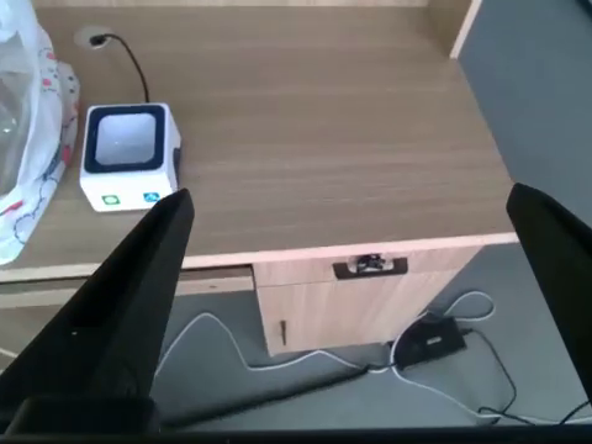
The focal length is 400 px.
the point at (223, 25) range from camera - 65.9 centimeters
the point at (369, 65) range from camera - 64.1 centimeters
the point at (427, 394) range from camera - 109.6 centimeters
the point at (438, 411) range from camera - 107.4 centimeters
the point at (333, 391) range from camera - 109.5 centimeters
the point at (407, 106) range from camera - 60.5 centimeters
